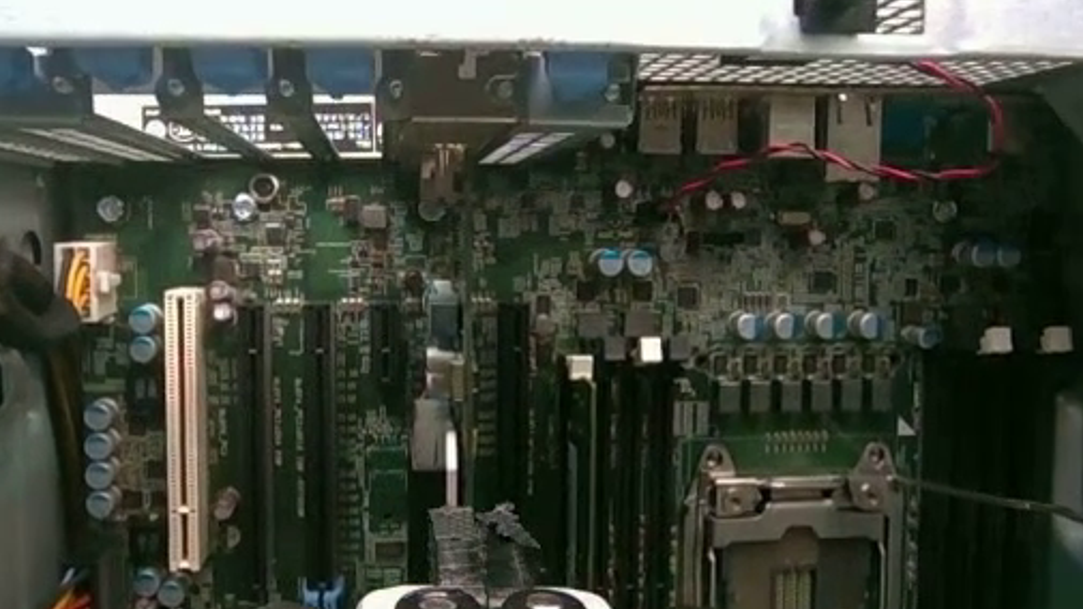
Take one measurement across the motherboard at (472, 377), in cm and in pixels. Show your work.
Real span ≈ 27.2 cm
Opposite edges: (84, 367), (918, 390)
Apparent span = √((918 − 84)² + (390 − 367)²) = 834 px
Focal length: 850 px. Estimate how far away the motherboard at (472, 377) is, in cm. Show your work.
Depth = focal length × real span / apparent span = 850 × 27.2 / 834 = 27.7 cm
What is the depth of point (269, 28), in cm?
11.7
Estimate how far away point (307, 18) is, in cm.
11.7
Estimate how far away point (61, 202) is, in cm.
26.1
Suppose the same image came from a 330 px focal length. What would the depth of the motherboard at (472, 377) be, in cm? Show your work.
Depth = focal length × real span / apparent span = 330 × 27.2 / 834 = 10.8 cm
